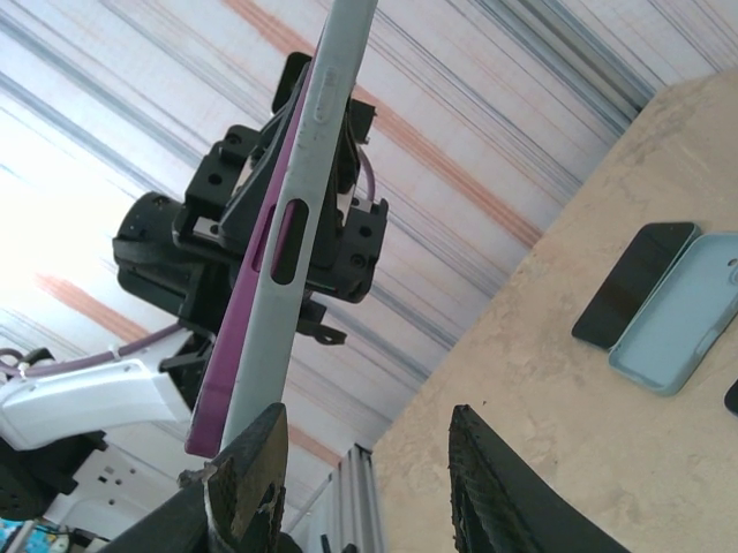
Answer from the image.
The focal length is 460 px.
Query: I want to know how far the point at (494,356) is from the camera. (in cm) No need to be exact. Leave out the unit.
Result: 60
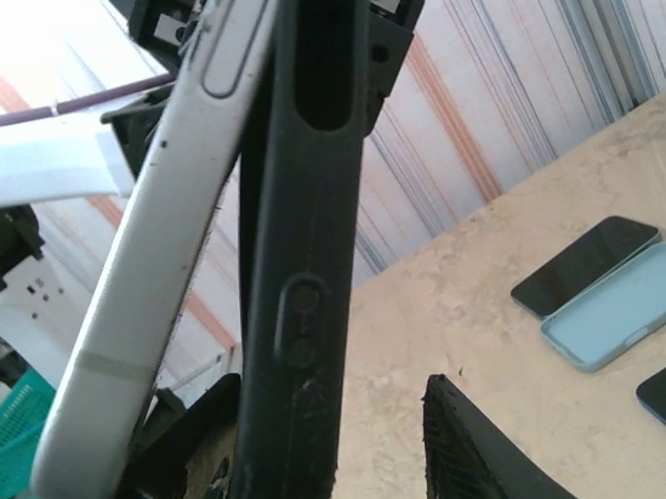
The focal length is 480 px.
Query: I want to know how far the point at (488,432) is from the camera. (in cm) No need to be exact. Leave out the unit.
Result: 7
